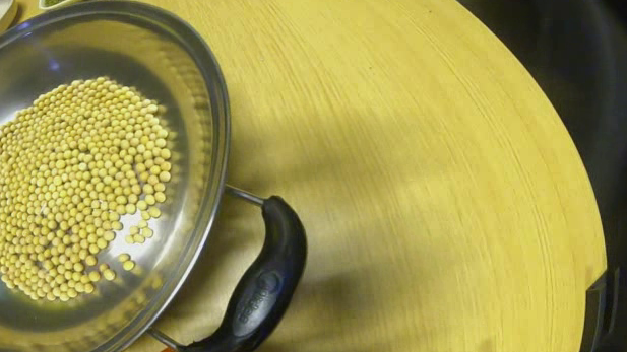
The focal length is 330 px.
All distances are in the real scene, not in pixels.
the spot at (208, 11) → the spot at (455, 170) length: 0.272 m
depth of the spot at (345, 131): 0.233 m
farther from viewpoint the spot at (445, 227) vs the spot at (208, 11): The spot at (208, 11)
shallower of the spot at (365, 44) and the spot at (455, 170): The spot at (455, 170)
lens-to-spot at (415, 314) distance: 0.187 m
